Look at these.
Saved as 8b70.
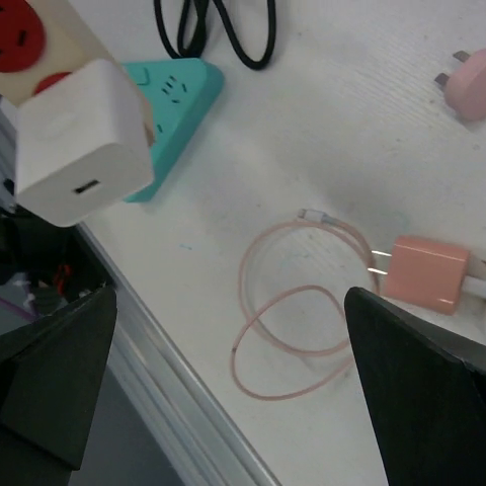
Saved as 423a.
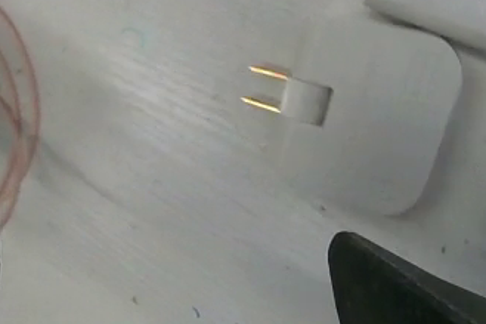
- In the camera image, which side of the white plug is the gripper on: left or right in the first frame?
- right
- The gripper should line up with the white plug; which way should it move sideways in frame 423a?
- right
